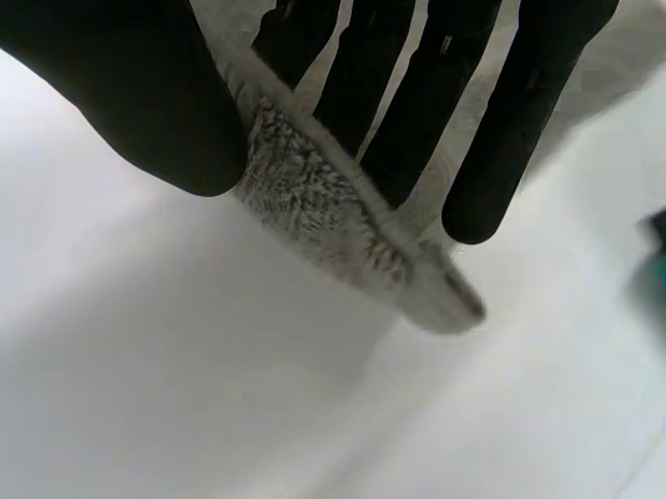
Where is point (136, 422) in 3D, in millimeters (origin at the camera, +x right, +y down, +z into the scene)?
(-78, 68, 194)

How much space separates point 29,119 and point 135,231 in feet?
0.23

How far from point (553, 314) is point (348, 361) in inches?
4.32

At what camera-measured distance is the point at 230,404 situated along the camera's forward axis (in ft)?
0.67

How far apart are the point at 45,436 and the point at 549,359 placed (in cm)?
22.4

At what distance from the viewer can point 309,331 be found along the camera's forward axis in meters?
0.22

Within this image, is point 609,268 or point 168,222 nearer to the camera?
point 168,222

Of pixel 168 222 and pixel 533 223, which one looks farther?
pixel 533 223

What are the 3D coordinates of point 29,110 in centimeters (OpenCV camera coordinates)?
(-13.5, -6.2, 21.1)

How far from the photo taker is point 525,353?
24.2 cm

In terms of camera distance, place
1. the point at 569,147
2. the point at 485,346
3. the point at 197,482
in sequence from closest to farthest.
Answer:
the point at 197,482
the point at 485,346
the point at 569,147

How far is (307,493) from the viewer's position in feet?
0.67

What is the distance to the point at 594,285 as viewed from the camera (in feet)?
0.87

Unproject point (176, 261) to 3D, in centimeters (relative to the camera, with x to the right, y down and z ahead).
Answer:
(-6.8, 0.5, 21.2)

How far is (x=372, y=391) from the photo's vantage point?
220 millimetres

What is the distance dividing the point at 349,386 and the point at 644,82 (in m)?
0.32

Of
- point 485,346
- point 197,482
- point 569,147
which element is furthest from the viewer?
point 569,147

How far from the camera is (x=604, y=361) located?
0.835 ft

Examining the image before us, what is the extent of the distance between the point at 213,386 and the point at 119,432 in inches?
1.56

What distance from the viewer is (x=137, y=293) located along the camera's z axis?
0.670ft

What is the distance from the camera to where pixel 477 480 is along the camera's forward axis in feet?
0.74

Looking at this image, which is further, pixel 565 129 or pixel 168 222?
pixel 565 129
